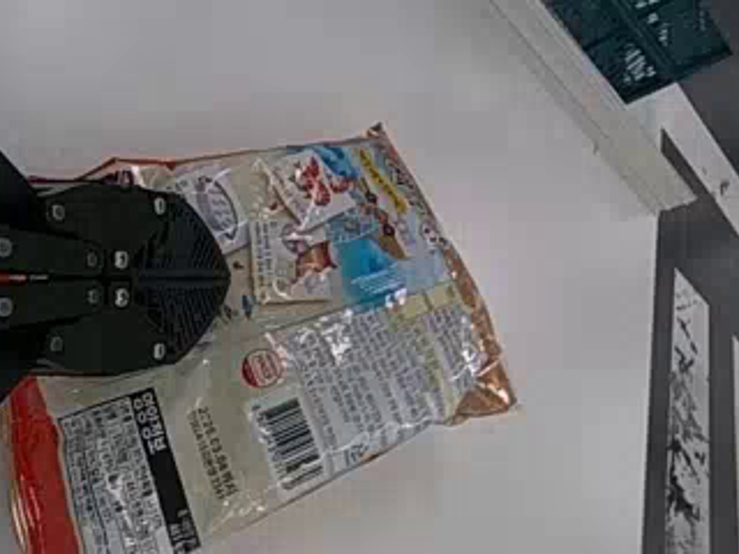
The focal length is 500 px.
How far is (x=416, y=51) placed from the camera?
1.237ft

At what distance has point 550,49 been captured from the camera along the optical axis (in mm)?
464

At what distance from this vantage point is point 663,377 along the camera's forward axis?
217.4 centimetres

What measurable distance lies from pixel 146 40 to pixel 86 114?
5.3 centimetres

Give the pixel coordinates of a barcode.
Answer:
[289, 442]

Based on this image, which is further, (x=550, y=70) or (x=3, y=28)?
(x=550, y=70)

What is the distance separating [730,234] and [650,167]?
10.786 ft

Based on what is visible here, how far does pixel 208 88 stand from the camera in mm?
265

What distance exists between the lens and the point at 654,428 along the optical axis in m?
2.037

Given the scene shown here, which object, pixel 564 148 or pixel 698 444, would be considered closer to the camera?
pixel 564 148

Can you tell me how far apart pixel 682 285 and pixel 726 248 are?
0.856 meters

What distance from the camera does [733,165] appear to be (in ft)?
11.549

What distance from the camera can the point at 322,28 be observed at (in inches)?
12.69

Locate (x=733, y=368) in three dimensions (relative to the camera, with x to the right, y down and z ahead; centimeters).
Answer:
(201.4, 50.6, 272.3)

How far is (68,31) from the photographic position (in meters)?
0.227

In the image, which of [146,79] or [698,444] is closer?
[146,79]

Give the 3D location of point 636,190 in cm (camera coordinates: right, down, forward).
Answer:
(30.7, -10.0, 56.8)

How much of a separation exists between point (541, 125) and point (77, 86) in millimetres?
386
